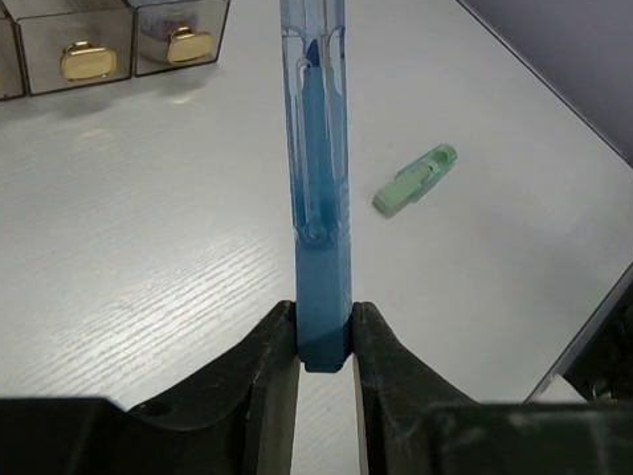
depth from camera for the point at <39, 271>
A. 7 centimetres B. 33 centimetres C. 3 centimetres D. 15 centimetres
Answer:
B.
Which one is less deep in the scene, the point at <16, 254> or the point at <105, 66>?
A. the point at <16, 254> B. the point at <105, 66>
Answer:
A.
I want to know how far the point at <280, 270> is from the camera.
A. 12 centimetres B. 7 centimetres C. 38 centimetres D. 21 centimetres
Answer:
C.
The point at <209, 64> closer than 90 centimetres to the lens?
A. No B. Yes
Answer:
B.
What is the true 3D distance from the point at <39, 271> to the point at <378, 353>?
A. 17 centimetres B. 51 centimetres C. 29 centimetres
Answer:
C.
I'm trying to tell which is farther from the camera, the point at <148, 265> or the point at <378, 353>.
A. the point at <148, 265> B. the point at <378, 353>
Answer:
A.
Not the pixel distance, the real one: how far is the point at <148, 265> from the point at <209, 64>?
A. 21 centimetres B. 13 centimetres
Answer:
A.
